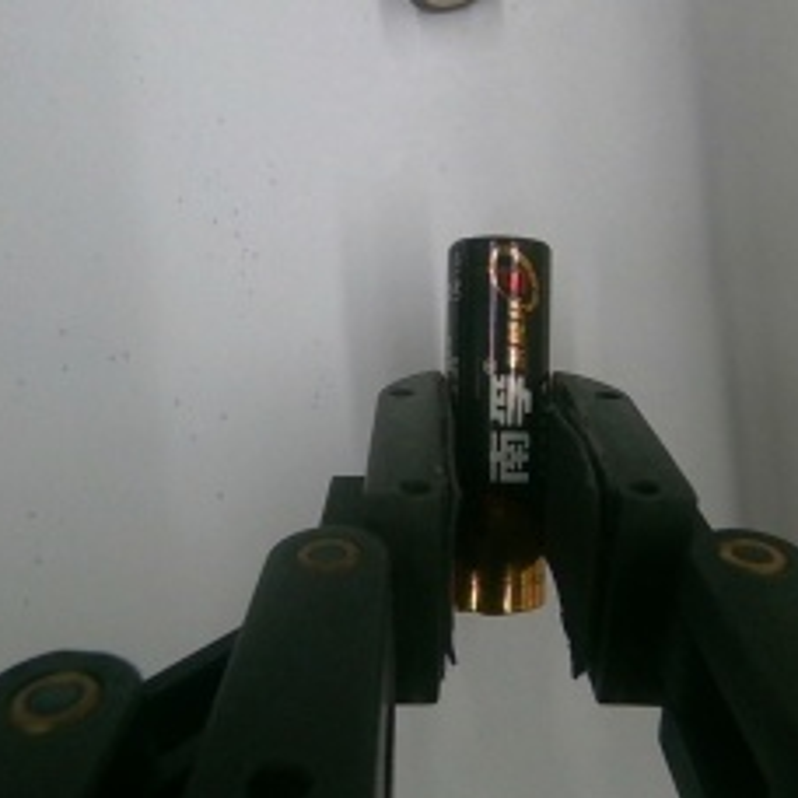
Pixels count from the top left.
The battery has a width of 1.1 cm.
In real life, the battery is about 4.6 cm long.
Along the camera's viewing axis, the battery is 9.0 cm out.
